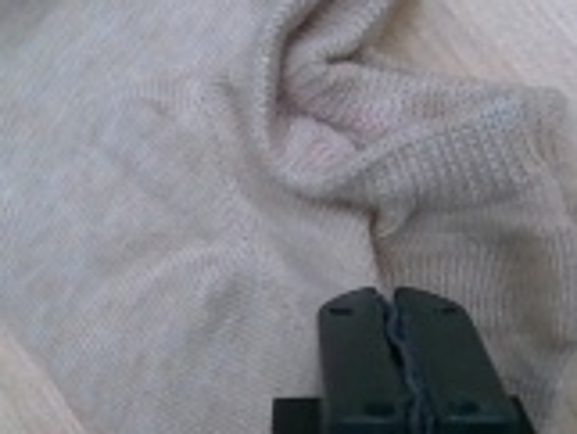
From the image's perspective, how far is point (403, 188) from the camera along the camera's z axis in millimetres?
103

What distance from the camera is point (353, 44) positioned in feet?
0.406

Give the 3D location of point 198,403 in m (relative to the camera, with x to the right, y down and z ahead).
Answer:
(-0.013, 0.028, 0.114)

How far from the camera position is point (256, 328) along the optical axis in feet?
0.353

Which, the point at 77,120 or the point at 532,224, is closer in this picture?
the point at 532,224

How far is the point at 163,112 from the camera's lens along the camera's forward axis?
12.8cm

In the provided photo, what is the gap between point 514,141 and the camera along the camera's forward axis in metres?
0.100

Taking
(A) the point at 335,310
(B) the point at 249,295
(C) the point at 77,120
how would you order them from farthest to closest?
(C) the point at 77,120 → (B) the point at 249,295 → (A) the point at 335,310

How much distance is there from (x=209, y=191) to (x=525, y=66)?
0.175 ft

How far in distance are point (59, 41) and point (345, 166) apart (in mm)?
61

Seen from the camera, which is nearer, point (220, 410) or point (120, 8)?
point (220, 410)

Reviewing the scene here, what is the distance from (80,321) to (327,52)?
0.057 meters

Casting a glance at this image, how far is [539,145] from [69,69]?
79 millimetres

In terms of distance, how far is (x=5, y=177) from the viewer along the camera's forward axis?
134mm

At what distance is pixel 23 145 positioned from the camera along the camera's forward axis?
13.4 centimetres

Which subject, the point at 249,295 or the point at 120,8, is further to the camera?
the point at 120,8

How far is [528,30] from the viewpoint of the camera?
4.96 inches

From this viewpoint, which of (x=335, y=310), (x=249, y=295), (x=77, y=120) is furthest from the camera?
(x=77, y=120)

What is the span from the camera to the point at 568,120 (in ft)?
0.398

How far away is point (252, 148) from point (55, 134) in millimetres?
35

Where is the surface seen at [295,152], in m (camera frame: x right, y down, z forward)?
(0.001, -0.009, 0.119)

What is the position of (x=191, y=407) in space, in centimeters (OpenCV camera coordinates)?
(-1.4, 2.8, 11.5)
